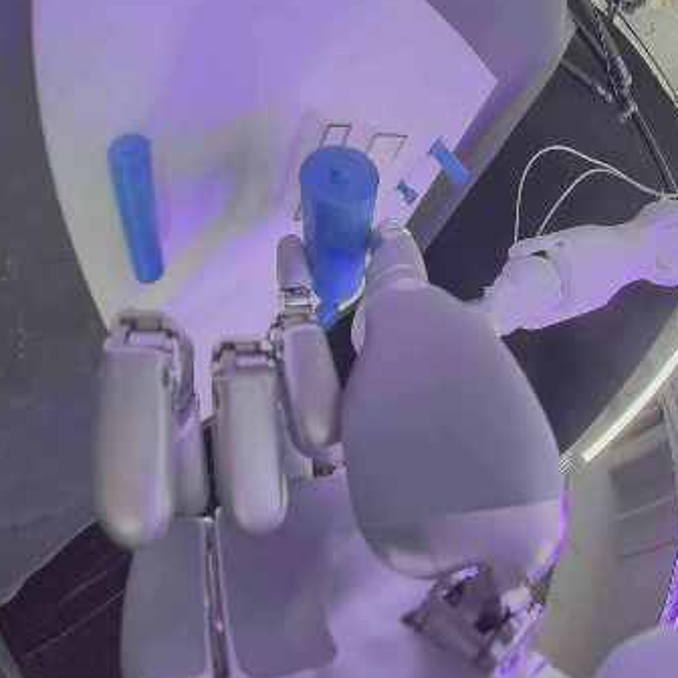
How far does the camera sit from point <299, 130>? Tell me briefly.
Somewhere near 12.1 centimeters.
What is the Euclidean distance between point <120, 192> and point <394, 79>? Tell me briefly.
roughly 15.7 centimeters
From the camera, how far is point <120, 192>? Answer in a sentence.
It's roughly 6.8 centimeters from the lens.
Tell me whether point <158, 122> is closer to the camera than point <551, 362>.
yes
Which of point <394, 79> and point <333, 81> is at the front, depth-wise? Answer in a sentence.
Point <333, 81> sits closer.
